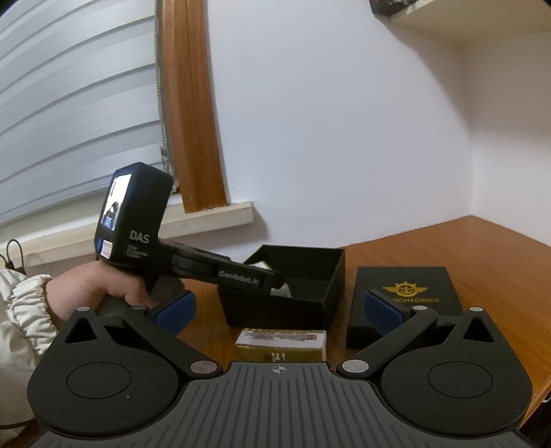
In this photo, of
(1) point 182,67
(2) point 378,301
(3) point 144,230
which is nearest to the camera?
(2) point 378,301

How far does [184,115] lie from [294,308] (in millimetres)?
324

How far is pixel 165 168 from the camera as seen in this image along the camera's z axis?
42.9 centimetres

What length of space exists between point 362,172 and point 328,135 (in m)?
0.096

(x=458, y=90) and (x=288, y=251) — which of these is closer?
(x=288, y=251)

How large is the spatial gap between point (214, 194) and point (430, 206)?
0.455 meters

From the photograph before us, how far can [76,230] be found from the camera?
0.419 m

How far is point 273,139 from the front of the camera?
1.342 feet

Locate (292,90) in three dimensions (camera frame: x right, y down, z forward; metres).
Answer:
(0.021, -0.231, 0.389)

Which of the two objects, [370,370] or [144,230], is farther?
[144,230]

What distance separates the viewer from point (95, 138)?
0.397 metres

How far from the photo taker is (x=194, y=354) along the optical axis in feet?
0.201

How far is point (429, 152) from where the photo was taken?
47.2cm

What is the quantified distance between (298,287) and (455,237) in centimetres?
35.0

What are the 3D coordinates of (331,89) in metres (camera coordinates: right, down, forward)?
(0.092, -0.244, 0.400)

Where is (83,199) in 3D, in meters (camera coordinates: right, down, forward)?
(-0.412, -0.063, 0.427)

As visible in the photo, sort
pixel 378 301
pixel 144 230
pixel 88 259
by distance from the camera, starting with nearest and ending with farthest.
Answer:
pixel 378 301, pixel 144 230, pixel 88 259

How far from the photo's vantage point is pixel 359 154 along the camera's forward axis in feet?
1.460

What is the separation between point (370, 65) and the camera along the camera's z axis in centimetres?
39.7

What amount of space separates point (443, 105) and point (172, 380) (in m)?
0.640

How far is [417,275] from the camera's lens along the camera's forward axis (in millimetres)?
295

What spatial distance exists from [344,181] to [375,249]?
0.138 metres

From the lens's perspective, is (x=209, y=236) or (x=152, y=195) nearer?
(x=152, y=195)
